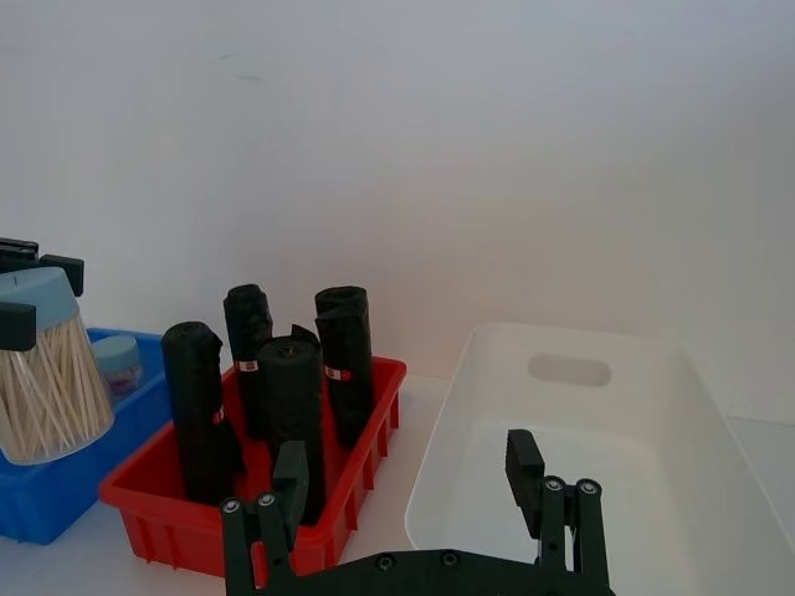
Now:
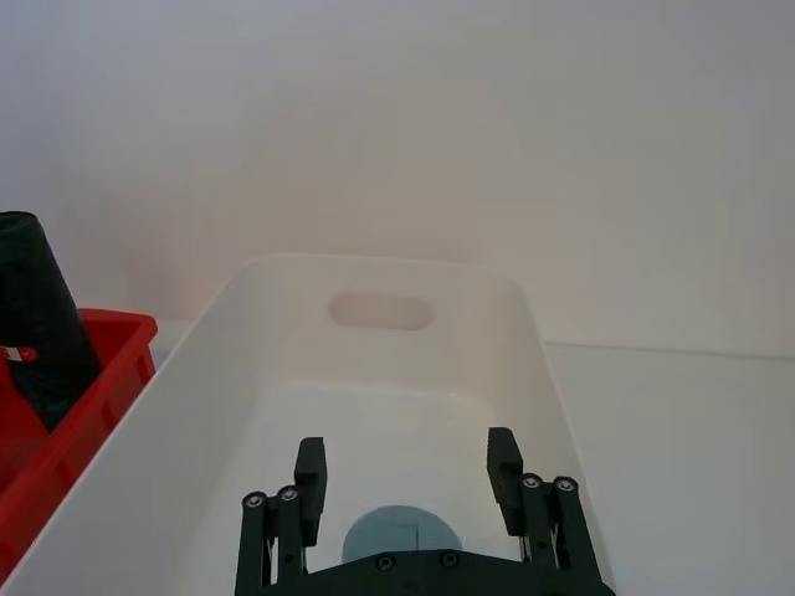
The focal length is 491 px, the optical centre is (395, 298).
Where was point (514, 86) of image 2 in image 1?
[677, 211]
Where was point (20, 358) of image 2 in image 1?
[340, 377]
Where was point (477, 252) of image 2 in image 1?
[641, 332]
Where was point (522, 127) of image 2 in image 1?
[682, 239]
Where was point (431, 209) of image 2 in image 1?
[605, 297]
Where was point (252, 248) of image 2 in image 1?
[462, 321]
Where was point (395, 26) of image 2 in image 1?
[589, 173]
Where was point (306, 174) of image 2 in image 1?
[511, 269]
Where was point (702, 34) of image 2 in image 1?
out of view
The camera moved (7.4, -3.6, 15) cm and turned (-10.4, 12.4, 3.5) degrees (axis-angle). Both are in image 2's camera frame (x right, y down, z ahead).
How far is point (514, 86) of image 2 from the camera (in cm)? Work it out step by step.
Same point in image 1: (677, 211)
Lens distortion: small
Without the rotation = (677, 211) rotated by (10.4, -12.4, -3.5) degrees = (552, 114)
Disparity in x = 552 - 514 = 38 px
Pixels from centre = 552 - 395 = 157 px
Depth = (focal length * move right - pixels from centre * move ahead) / disparity = (491 * 7.4 - 157 * 15) / 38 = (3633.4 - 2355) / 38 = 1278.4 / 38 = 33.6 cm
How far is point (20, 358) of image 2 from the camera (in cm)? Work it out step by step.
Same point in image 1: (340, 377)
Lens distortion: small
Without the rotation = (340, 377) rotated by (10.4, -12.4, -3.5) degrees = (232, 295)
Disparity in x = 232 - 20 = 212 px
Pixels from centre = 232 - 395 = -163 px
Depth = (focal length * move right - pixels from centre * move ahead) / disparity = (491 * 7.4 - (-163) * 15) / 212 = (3633.4 - (-2445)) / 212 = 6078.4 / 212 = 28.7 cm
